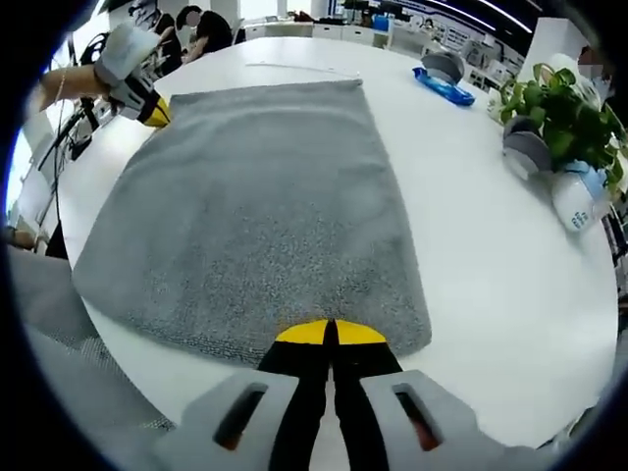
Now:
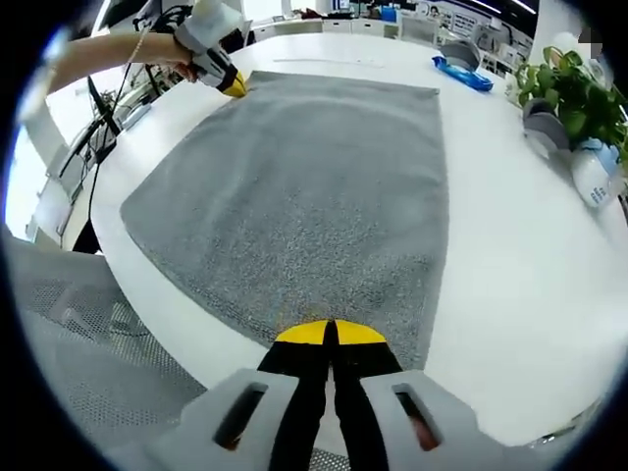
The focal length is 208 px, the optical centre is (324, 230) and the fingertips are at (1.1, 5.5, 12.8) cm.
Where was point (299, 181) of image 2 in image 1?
[251, 197]
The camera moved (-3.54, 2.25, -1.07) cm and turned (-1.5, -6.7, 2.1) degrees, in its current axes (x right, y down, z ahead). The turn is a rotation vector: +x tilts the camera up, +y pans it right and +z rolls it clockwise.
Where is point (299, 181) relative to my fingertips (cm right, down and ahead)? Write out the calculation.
Match in image 1: (251, 197)
Lens distortion: too large to triangulate
Estimated depth ≈ 17.7 cm
Right of the camera = (x - centre x) · depth / focal length = (299 - 324) · 17.7 / 208 = -2.1 cm
Down from the camera = (y - centre y) · depth / focal length = (181 - 230) · 17.7 / 208 = -4.2 cm
From the fingertips = (right, down, depth) - fingertips = (-2.1, -4.2, 17.7) - (1.1, 5.5, 12.8) = (-3.2, -9.7, 4.9) cm
Is that point where the fingertips would close? no
